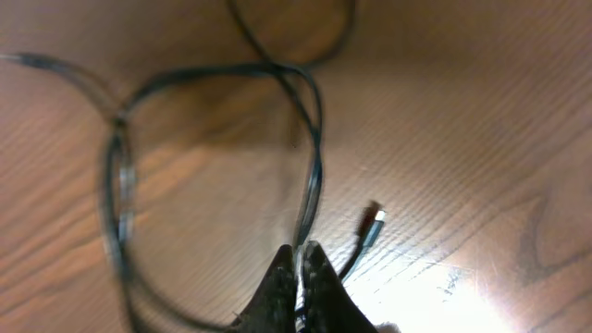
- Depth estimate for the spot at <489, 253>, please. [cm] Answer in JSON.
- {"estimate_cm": 21.4}
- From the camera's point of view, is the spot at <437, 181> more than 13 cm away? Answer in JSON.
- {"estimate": true}
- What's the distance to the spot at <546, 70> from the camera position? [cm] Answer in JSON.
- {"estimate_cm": 21.4}
